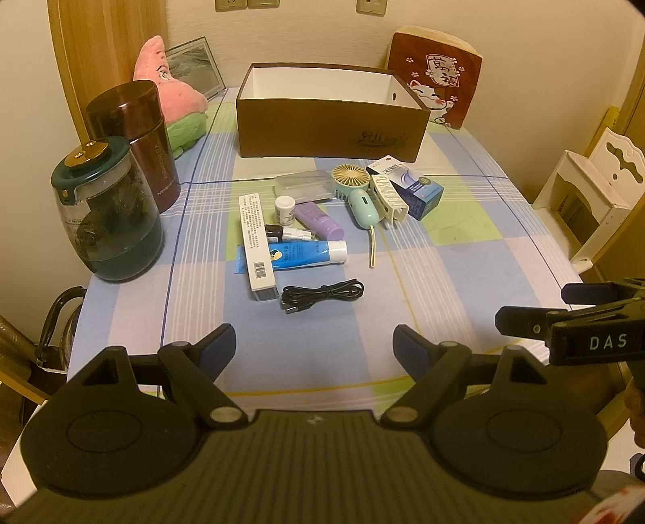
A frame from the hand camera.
> Is the separation between the mint handheld fan @ 357,194 and the camera under 100 cm? (yes/no)
Yes
> Please tell me the depth of the cream hair clip @ 388,200 as seen from the camera. Give it in centimetres. No need to be exact. Digits only.
41
> What is the depth value of the small spray vial @ 288,233? Give it in centimetres. No need to be exact. Digits only.
38
> Depth of pixel 296,377 from the viewer? Give it in centimetres. No need to be exact. Digits only.
29
> Is the purple bottle @ 319,220 less than 80 cm away from where the picture was taken? (yes/no)
Yes
> how far away is the long white carton @ 256,246 from the camera in this shot
Give it in centimetres. No need to be exact. Digits only.
33
> Depth comparison between the blue-and-white medicine box @ 409,188 and the white-capped bottle @ 284,210: which is farther?
blue-and-white medicine box
